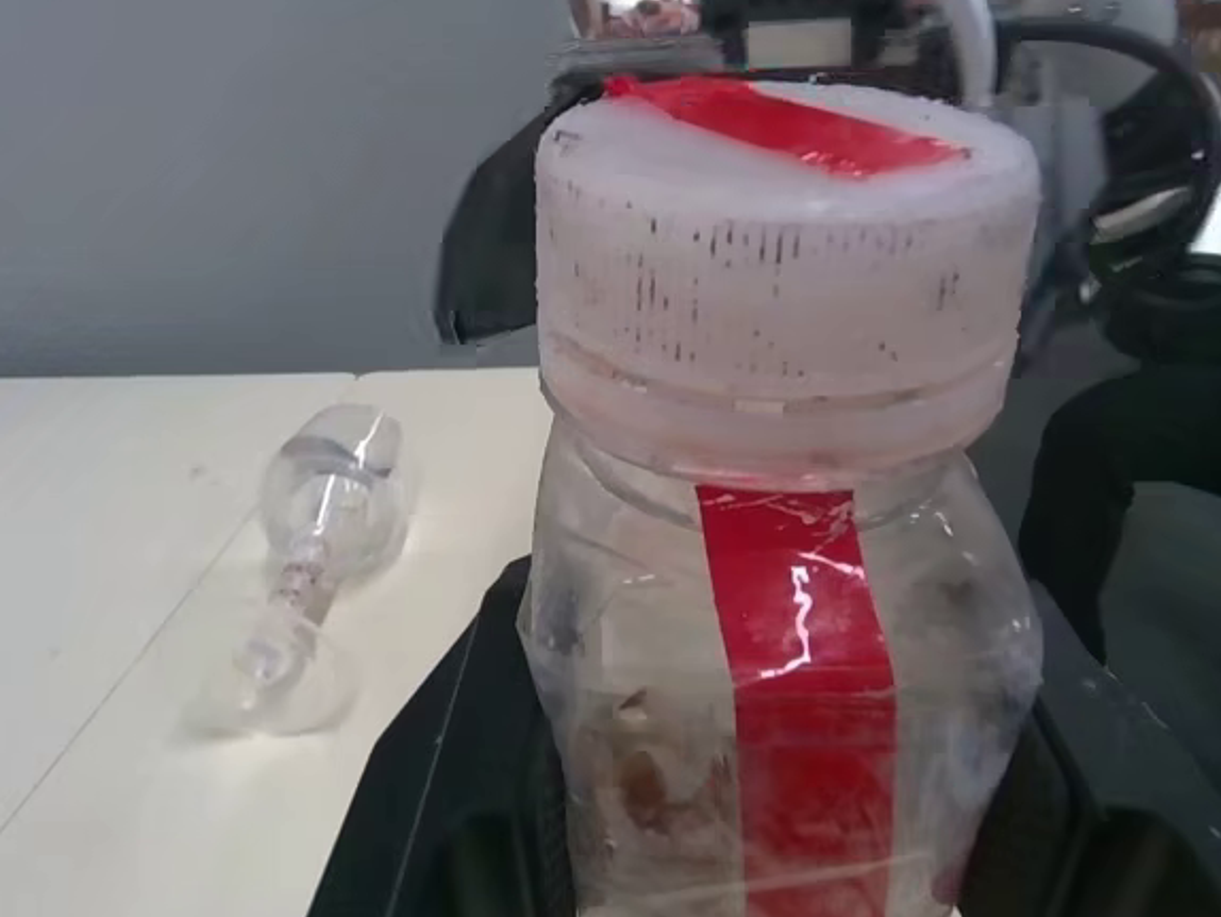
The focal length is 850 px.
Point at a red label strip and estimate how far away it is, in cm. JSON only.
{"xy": [805, 645], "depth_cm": 5.8}
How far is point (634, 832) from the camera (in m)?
0.07
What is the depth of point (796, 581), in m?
0.06
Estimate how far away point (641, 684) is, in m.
0.06
